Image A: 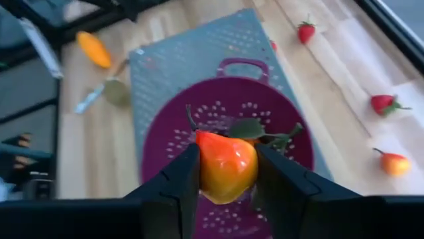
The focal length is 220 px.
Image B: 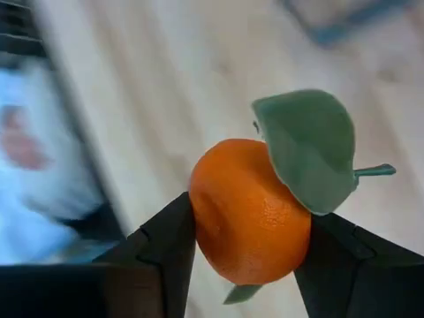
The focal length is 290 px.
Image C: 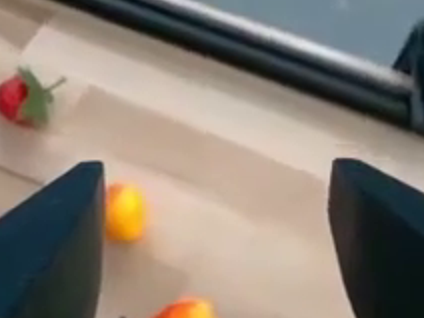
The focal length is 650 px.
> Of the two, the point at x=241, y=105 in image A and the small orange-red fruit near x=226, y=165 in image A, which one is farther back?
point at x=241, y=105 in image A
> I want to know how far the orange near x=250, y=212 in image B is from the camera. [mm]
79
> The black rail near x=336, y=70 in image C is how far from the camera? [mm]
428
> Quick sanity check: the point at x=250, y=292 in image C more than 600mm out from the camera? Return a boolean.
false
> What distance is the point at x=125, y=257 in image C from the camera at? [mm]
377
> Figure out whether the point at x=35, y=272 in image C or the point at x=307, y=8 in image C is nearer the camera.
point at x=35, y=272 in image C
